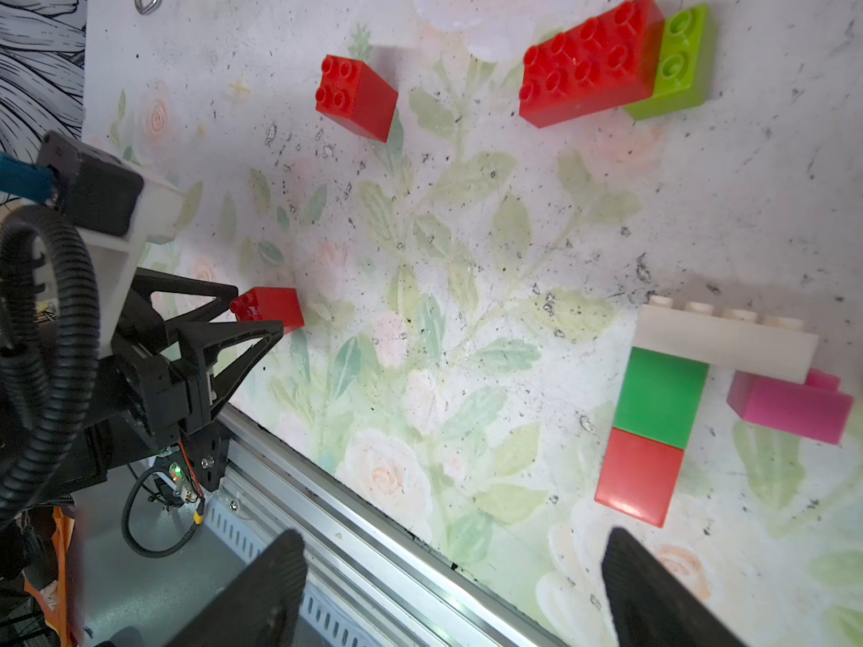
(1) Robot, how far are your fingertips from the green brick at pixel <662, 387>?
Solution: 12.4 cm in a straight line.
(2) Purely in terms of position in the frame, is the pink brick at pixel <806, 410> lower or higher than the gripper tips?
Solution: In the frame, the pink brick at pixel <806, 410> appears higher than the gripper tips.
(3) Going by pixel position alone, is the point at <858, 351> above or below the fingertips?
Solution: The point at <858, 351> appears above the fingertips in the photo.
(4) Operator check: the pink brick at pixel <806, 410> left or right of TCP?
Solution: The pink brick at pixel <806, 410>? right.
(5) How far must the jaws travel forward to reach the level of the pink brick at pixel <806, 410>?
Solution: Approximately 5.6 cm.
